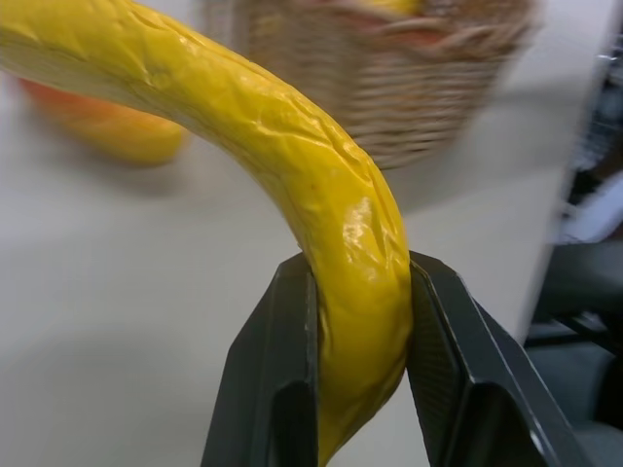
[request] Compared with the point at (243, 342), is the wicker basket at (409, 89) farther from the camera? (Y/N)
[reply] Y
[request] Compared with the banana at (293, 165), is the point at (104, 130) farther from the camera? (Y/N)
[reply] Y
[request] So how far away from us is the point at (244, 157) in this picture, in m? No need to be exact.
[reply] Around 0.08 m.
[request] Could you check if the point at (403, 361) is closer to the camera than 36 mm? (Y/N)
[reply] N
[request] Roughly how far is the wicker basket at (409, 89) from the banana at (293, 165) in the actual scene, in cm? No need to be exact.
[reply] I'd say 15 cm.
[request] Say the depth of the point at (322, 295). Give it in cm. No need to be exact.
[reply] Estimated at 7 cm.
